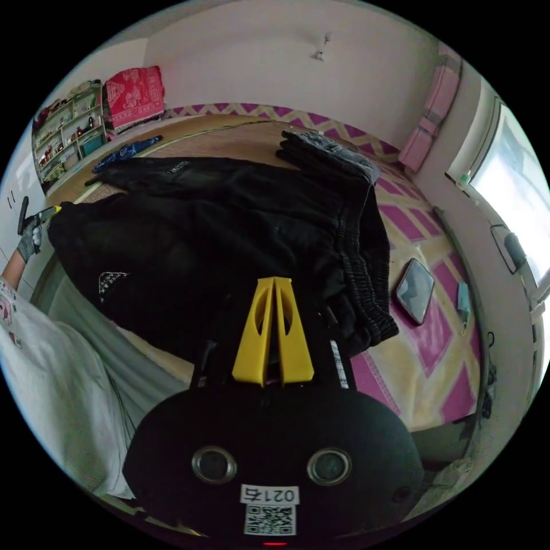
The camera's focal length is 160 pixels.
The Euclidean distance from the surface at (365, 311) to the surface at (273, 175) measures 19.2 inches.
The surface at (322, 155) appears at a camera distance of 19.5 inches.
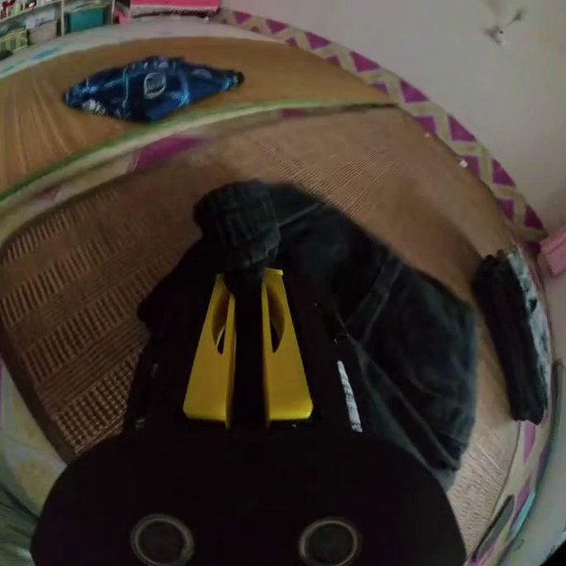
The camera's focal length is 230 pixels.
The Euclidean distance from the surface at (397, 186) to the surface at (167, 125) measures 25.0 inches.
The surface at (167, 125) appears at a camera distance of 15.5 inches.
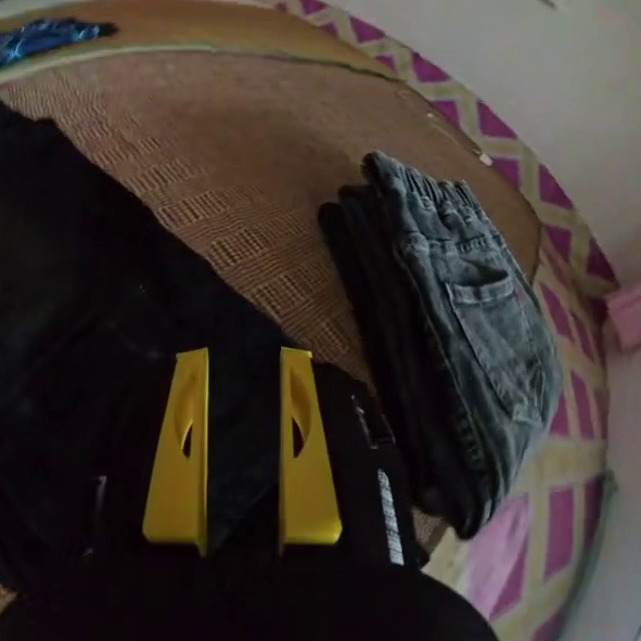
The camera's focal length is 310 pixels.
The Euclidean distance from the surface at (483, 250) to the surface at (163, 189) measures 18.2 inches.
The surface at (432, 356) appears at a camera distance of 12.5 inches.
